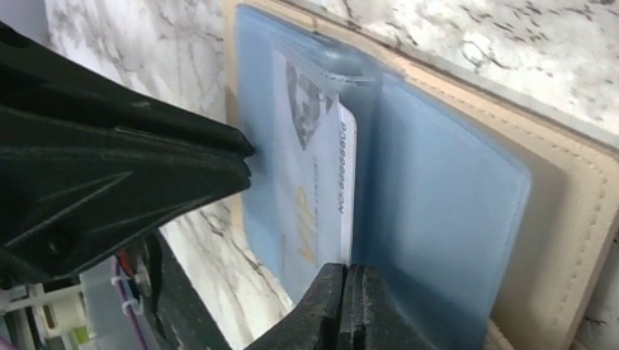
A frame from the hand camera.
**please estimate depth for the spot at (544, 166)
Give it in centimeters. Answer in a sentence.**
The distance between the lens and the spot at (544, 166) is 10.1 centimeters.

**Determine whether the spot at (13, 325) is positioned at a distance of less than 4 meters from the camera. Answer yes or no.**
Yes.

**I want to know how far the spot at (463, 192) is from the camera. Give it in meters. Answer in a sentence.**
The spot at (463, 192) has a depth from the camera of 0.115 meters.

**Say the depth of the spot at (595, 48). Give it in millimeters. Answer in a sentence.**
Measured from the camera, the spot at (595, 48) is 92 millimeters away.

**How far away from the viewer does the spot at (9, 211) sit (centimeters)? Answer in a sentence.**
The range from the camera to the spot at (9, 211) is 18.6 centimeters.

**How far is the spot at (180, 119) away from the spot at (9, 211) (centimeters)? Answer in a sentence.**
The actual distance between the spot at (180, 119) and the spot at (9, 211) is close to 6.1 centimeters.

